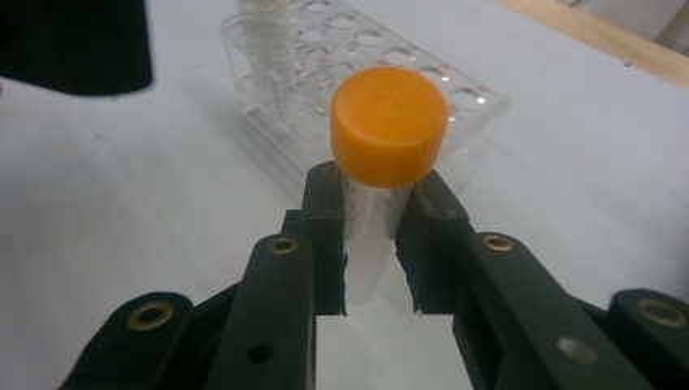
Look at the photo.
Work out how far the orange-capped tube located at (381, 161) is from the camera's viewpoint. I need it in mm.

64 millimetres

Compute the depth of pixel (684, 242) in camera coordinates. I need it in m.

0.216 metres

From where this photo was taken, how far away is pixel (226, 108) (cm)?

27.3 centimetres

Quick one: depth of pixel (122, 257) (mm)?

201 millimetres

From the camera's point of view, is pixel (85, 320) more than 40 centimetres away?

no

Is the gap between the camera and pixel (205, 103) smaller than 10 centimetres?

no

